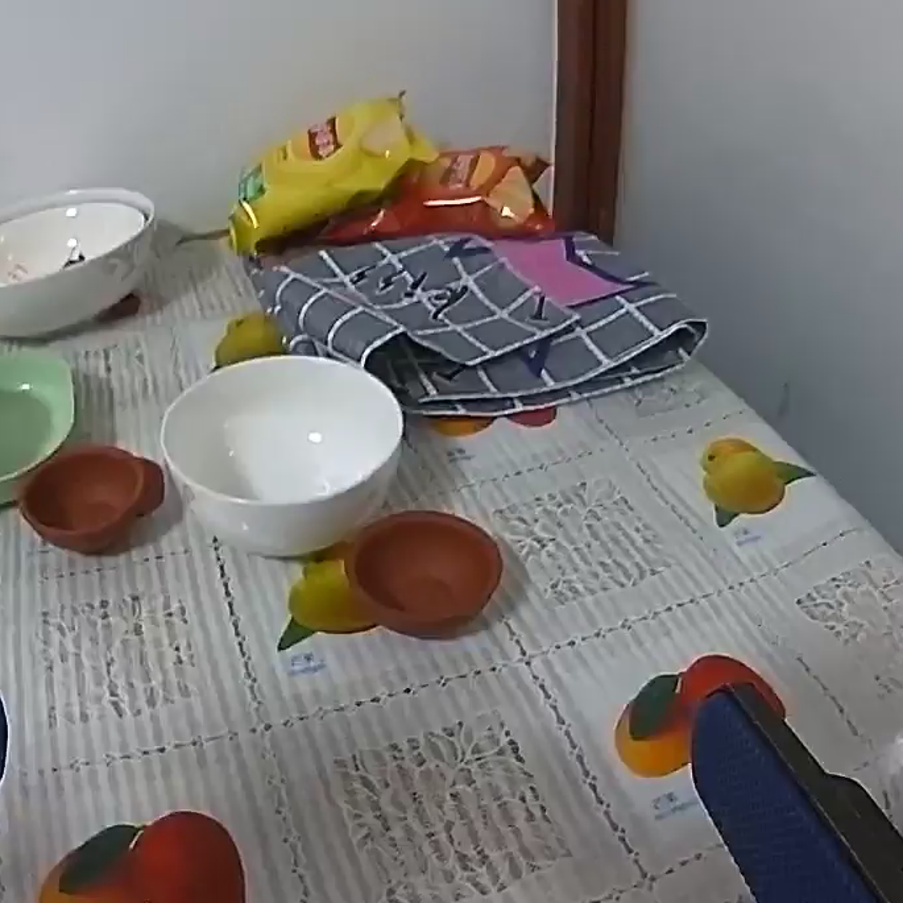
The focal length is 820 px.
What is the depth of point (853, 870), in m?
0.065
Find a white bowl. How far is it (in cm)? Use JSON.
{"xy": [278, 450], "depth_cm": 45.1}
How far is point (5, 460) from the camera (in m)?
0.486
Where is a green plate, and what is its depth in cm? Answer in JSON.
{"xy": [15, 414], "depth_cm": 52.4}
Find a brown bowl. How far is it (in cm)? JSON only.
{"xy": [425, 575], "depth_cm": 39.3}
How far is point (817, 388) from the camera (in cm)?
58.4
